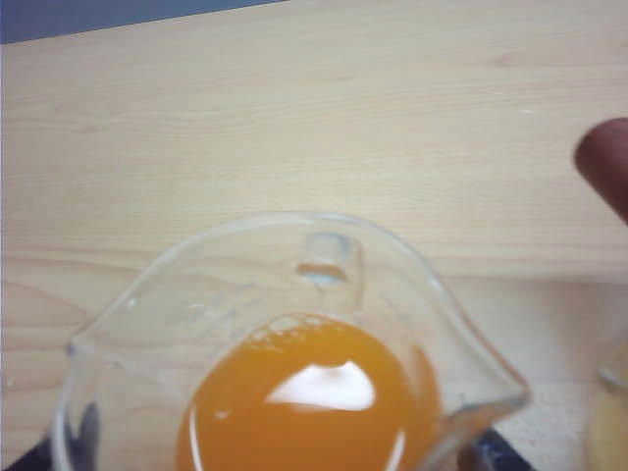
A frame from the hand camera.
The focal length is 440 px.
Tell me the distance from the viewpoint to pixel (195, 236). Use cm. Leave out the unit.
18.5
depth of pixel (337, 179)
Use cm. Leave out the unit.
20.2
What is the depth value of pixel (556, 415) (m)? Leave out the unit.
0.111
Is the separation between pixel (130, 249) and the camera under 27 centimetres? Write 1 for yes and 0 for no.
1
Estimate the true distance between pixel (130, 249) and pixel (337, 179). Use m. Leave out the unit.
0.095
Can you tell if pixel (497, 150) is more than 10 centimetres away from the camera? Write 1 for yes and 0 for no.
1
